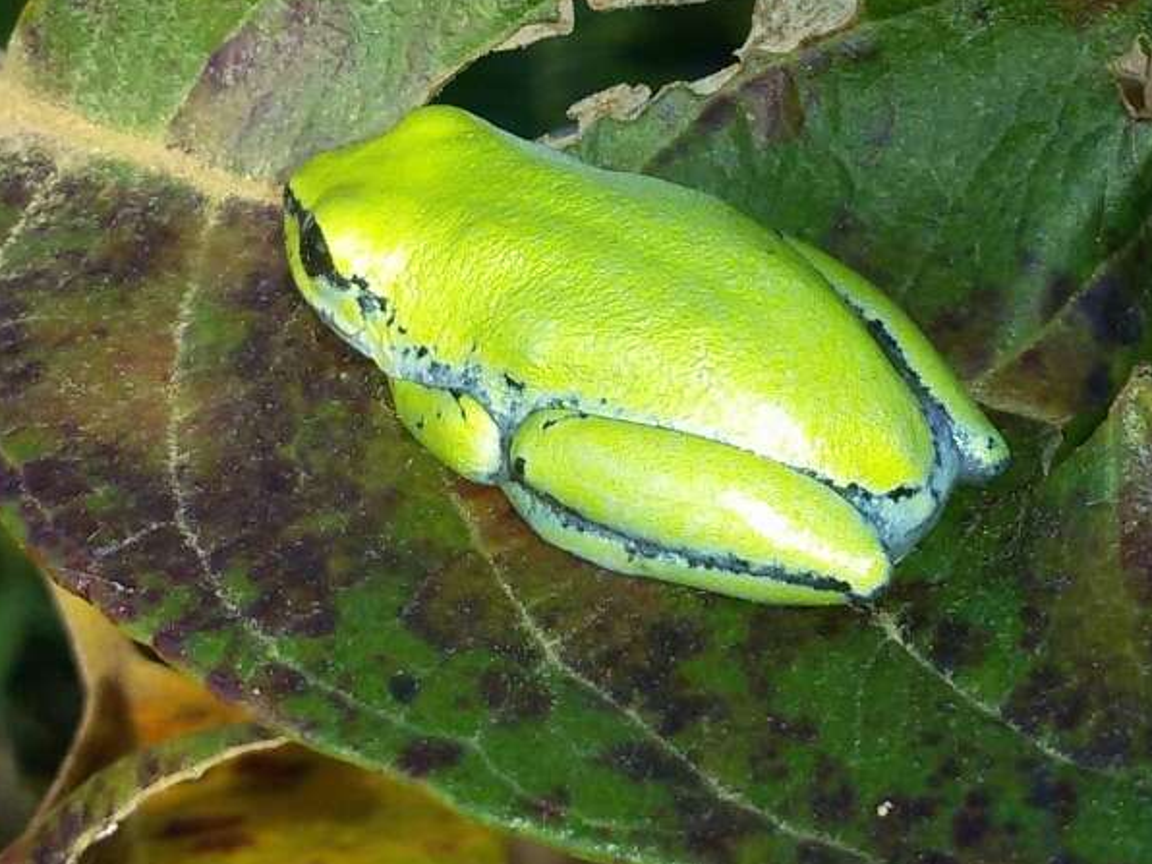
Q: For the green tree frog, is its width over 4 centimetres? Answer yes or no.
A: no
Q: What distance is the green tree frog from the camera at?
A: Roughly 16.3 centimetres from the viewpoint.
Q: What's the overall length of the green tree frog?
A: It's 3.0 centimetres long.
